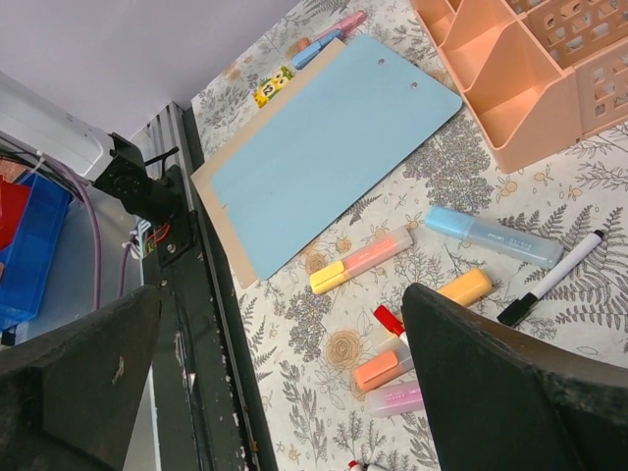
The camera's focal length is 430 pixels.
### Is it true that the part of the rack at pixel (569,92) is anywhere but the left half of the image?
yes

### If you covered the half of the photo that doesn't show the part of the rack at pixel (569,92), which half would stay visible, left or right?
right

